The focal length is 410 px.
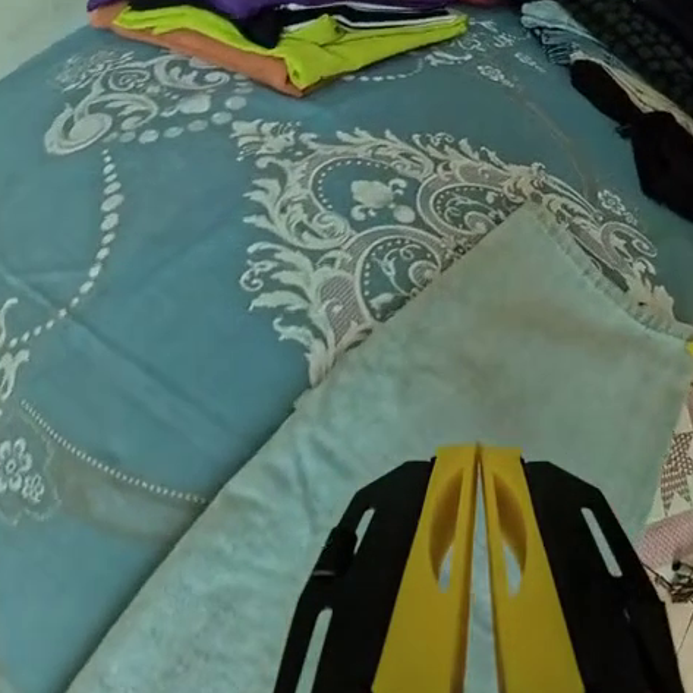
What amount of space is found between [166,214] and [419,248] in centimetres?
21.4

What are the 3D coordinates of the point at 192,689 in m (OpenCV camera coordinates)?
(-0.105, 0.178, 0.177)

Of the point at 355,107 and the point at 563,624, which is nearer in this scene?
the point at 563,624

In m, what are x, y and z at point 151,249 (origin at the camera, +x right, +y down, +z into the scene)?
(-0.157, -0.082, 0.324)

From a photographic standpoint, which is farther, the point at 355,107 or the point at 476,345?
the point at 355,107

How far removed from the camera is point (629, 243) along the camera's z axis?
389 millimetres

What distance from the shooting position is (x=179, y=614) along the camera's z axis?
0.20 metres

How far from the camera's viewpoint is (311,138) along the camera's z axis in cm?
39.4

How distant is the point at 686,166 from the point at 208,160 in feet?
1.87

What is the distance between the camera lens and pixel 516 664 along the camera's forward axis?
49mm

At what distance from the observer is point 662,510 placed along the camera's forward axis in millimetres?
803

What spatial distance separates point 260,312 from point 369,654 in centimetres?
26.4

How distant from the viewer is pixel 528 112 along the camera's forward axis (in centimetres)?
47.9

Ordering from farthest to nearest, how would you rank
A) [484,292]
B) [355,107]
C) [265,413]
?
[355,107]
[484,292]
[265,413]

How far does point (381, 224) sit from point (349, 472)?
0.21m

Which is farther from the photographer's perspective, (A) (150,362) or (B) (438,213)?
(B) (438,213)

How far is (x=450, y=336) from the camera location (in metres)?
0.31

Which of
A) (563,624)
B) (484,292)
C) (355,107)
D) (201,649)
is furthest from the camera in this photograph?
(355,107)

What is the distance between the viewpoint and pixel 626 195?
434 millimetres

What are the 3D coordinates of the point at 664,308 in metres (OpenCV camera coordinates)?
(0.321, -0.061, 0.349)

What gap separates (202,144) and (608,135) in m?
0.52

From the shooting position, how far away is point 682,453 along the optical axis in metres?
0.88

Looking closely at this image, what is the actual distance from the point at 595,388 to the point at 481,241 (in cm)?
16.4
